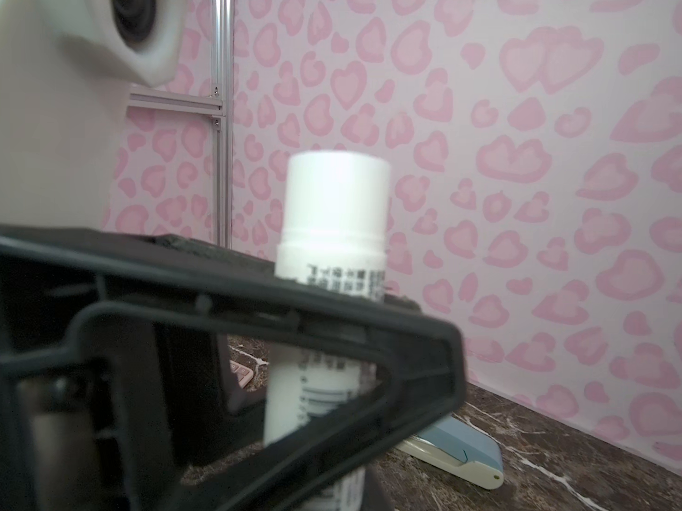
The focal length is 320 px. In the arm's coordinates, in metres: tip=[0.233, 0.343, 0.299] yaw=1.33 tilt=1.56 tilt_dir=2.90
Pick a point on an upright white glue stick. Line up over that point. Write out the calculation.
Upright white glue stick: pixel (333, 221)
Where the gripper would land: (302, 449)
Error right in the image ≈ 0.000 m
Error up in the image ≈ -0.002 m
Image right, in the arm's axes = (cos(yaw), sin(yaw)) = (cos(1.33), sin(1.33)) = (0.238, 0.971)
Image up, in the arm's axes = (-sin(yaw), cos(yaw)) = (-0.971, 0.238)
Move = error right × image right + error up × image up = 0.000 × (0.238, 0.971) + (-0.002) × (-0.971, 0.238) = (0.002, 0.000) m
New position = tip + move = (0.233, 0.343) + (0.002, 0.000) = (0.235, 0.343) m
Distance to move = √(0.002² + 0.000²) = 0.002 m
Lined up before moving (within 0.02 m)? 0.002 < 0.02, so yes
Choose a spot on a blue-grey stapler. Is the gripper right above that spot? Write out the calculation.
Blue-grey stapler: pixel (457, 455)
Where the gripper would land: (302, 449)
Error right in the image ≈ 0.226 m
Error up in the image ≈ 0.198 m
Image right, in the arm's axes = (cos(yaw), sin(yaw)) = (cos(1.33), sin(1.33)) = (0.238, 0.971)
Image up, in the arm's axes = (-sin(yaw), cos(yaw)) = (-0.971, 0.238)
Move = error right × image right + error up × image up = 0.226 × (0.238, 0.971) + 0.198 × (-0.971, 0.238) = (-0.138, 0.267) m
New position = tip + move = (0.233, 0.343) + (-0.138, 0.267) = (0.095, 0.610) m
Distance to move = √((-0.138)² + 0.267²) = 0.301 m
Lined up (within 0.02 m)? 0.301 ≥ 0.02, so no
